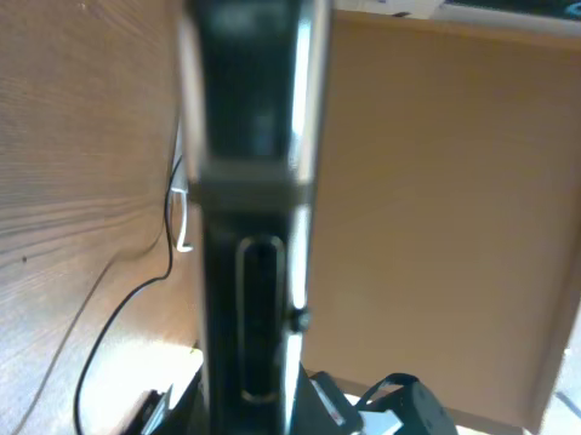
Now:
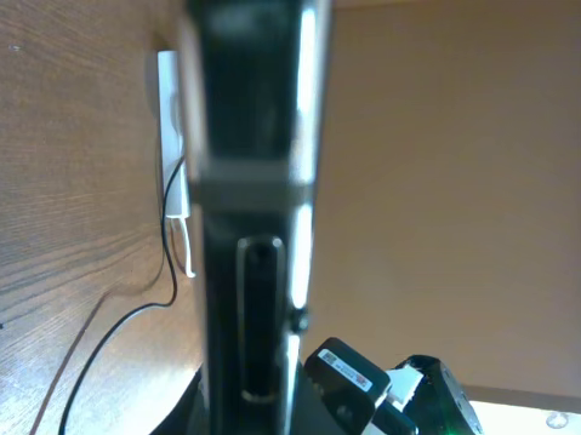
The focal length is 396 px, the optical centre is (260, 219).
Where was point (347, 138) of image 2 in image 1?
[347, 148]
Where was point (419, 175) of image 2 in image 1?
[406, 195]
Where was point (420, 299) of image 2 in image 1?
[384, 311]
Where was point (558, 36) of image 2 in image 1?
[556, 93]
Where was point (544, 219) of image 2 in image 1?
[510, 258]
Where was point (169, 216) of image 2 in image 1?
[173, 189]
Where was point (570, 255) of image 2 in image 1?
[527, 295]
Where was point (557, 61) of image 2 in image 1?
[551, 115]
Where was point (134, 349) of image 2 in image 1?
[121, 307]
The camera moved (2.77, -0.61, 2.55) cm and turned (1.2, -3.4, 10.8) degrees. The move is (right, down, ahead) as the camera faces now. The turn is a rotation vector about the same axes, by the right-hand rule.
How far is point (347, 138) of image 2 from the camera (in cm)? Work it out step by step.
In image 1: (347, 148)
Lens distortion: small
Corrected for the turn = (347, 148) rotated by (-1.2, 3.4, -10.8) degrees = (357, 138)
Disparity in x = 357 - 347 = 10 px
Pixels from centre = 357 - 260 = 97 px
Depth = (focal length * move right - pixels from centre * move ahead) / disparity = (396 * 2.77 - 97 * 2.55) / 10 = (1096.92 - 247.35) / 10 = 849.57 / 10 = 85.0 cm
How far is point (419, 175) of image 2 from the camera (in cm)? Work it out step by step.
In image 1: (406, 195)
Lens distortion: small
Corrected for the turn = (406, 195) rotated by (-1.2, 3.4, -10.8) degrees = (426, 173)
Disparity in x = 426 - 419 = 7 px, too small to triangulate
Depth by eye ≈ 82.6 cm
